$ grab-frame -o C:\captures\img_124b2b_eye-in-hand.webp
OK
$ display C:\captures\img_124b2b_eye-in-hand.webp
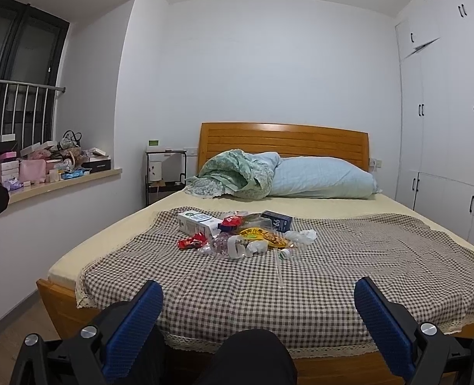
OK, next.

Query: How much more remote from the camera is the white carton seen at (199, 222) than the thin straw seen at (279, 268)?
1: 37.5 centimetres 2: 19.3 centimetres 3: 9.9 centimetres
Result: 2
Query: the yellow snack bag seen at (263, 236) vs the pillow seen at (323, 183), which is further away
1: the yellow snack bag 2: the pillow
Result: 2
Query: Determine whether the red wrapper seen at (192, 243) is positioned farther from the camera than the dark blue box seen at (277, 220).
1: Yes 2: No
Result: 2
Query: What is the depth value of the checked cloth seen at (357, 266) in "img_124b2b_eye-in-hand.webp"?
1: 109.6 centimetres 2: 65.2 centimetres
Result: 2
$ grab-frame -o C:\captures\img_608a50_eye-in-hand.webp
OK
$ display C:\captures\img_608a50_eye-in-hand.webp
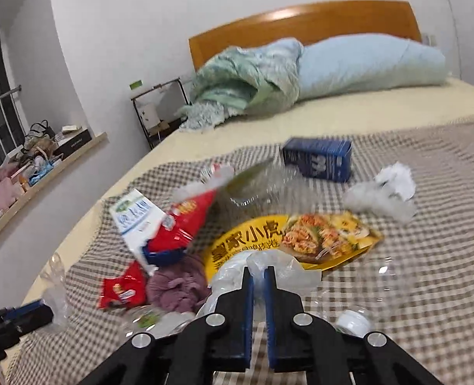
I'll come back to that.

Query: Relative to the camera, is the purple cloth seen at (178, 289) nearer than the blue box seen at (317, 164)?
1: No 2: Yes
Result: 2
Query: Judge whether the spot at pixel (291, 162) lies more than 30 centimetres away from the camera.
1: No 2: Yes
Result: 2
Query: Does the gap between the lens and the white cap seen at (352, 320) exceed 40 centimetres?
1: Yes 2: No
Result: 2
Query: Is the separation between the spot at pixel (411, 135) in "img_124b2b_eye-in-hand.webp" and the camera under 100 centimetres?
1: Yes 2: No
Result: 2
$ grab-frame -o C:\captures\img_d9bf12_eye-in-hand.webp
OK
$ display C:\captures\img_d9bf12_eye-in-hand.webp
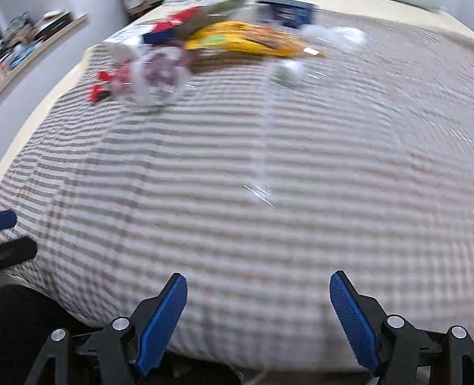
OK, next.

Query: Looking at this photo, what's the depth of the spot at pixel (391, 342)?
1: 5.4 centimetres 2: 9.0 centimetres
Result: 1
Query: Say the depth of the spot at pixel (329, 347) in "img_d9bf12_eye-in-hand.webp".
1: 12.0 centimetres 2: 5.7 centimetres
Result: 1
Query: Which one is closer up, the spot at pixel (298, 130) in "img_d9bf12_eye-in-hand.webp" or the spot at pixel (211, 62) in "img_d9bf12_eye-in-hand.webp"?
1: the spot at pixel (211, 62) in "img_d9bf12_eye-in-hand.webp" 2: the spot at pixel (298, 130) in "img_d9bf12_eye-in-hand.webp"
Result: 2
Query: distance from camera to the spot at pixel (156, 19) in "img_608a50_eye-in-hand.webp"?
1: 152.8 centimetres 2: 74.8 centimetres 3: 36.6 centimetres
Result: 1
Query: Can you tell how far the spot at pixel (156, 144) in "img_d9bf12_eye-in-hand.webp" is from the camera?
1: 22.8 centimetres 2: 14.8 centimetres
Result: 1
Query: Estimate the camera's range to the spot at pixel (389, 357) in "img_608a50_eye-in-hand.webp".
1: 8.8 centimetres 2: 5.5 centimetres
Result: 2
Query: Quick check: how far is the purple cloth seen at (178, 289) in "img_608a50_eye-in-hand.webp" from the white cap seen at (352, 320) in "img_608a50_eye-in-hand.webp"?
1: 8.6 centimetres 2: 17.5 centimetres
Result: 2
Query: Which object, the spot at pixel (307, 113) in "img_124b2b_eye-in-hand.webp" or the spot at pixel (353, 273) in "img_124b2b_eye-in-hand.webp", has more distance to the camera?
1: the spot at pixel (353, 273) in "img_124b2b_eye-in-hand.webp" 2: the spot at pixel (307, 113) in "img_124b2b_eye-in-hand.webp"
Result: 2
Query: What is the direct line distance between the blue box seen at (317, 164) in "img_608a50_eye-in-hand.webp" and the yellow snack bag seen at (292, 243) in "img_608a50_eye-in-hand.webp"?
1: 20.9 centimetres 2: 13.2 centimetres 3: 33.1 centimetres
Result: 1
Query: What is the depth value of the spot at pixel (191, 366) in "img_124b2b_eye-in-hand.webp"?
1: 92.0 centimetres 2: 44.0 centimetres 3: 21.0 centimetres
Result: 2
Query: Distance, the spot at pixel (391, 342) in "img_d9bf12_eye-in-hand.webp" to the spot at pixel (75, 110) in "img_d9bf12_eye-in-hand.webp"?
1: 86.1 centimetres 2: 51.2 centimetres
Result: 2
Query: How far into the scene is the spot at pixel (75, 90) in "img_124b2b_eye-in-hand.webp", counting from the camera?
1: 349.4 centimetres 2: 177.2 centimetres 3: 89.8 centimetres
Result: 2
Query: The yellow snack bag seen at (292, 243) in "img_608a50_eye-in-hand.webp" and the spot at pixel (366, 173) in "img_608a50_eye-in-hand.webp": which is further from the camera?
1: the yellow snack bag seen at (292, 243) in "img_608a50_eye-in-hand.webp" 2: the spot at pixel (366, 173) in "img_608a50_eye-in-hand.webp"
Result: 2
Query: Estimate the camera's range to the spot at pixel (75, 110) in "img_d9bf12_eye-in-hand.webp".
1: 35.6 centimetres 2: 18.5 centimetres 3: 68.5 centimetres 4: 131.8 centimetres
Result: 1
